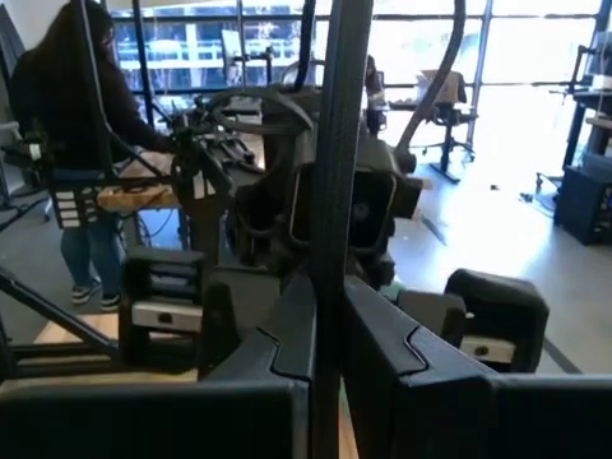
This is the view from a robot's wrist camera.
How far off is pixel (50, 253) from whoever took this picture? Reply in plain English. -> Looking through the camera, pixel (50, 253) is about 305.9 centimeters away.
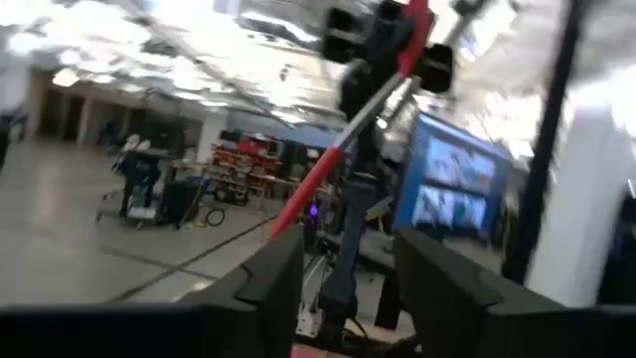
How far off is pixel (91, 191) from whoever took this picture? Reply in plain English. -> Looking through the camera, pixel (91, 191) is about 373.7 centimeters away.
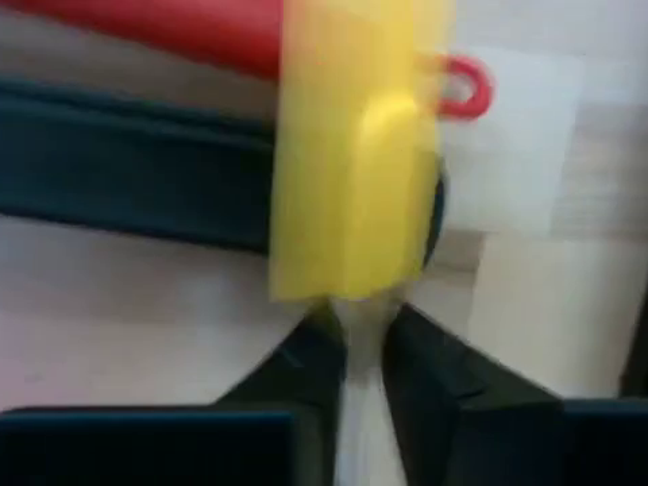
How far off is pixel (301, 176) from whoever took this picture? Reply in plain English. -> Looking through the camera, pixel (301, 176) is about 8.3 centimeters away.
